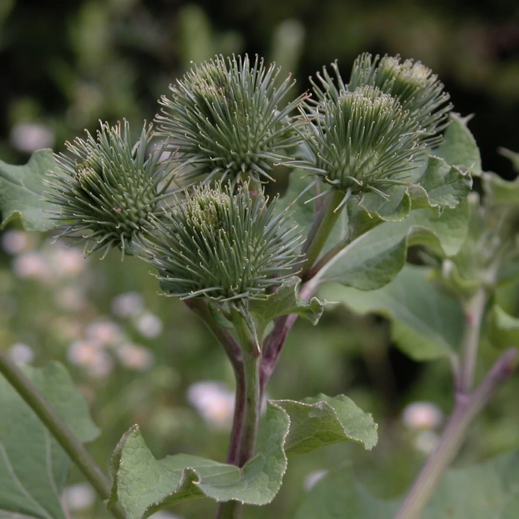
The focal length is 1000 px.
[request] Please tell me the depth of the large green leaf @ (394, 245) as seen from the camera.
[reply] about 8.7 inches
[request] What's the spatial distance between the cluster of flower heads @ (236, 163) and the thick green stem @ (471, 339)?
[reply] about 4.1 inches
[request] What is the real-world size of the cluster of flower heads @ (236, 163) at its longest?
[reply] about 3.2 inches
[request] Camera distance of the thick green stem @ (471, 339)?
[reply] about 10.8 inches
